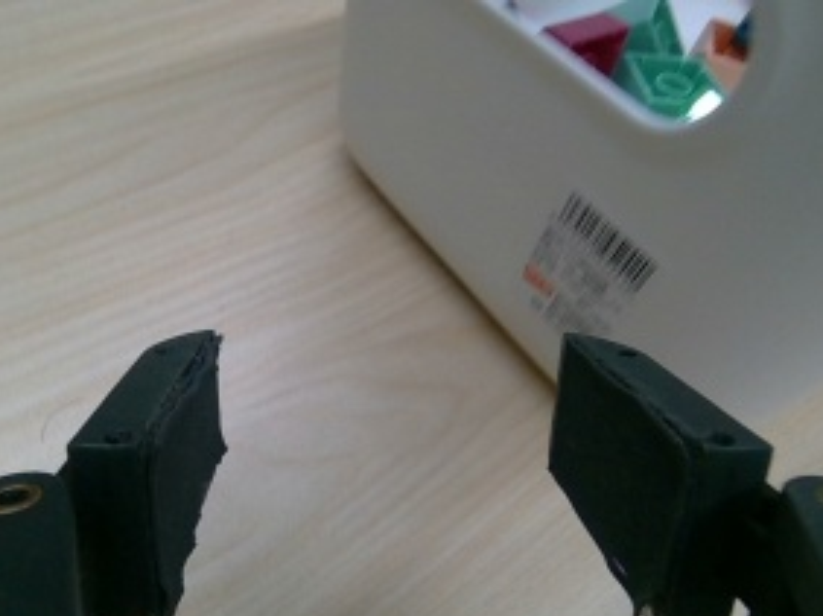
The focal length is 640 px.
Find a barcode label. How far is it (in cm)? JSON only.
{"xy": [590, 270], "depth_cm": 14.2}
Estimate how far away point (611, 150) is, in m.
0.124
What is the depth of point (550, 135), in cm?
13.5
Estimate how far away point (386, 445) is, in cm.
17.1
